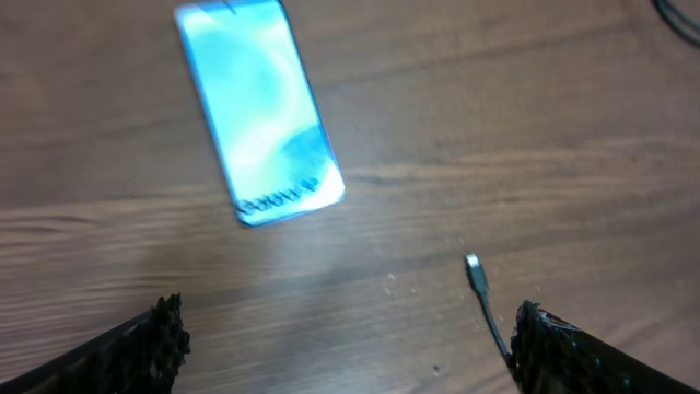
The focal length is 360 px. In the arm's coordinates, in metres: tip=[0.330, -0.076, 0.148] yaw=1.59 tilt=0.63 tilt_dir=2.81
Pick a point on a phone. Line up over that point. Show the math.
Phone: at (256, 96)
Where the gripper would land: (292, 273)
Offset right in the image ≈ -0.030 m
Offset up in the image ≈ 0.121 m
Image right, in the arm's axes = (cos(yaw), sin(yaw)) = (cos(1.59), sin(1.59)) = (-0.019, 1.000)
Image up, in the arm's axes = (-sin(yaw), cos(yaw)) = (-1.000, -0.019)
Move = offset right × image right + offset up × image up = -0.030 × (-0.019, 1.000) + 0.121 × (-1.000, -0.019) = (-0.120, -0.032) m
Target = tip + move = (0.330, -0.076) + (-0.120, -0.032) = (0.210, -0.108) m
Distance to move = √((-0.120)² + (-0.032)²) = 0.124 m
Lined up to begin with (within 0.02 m)? 0.124 ≥ 0.02, so no
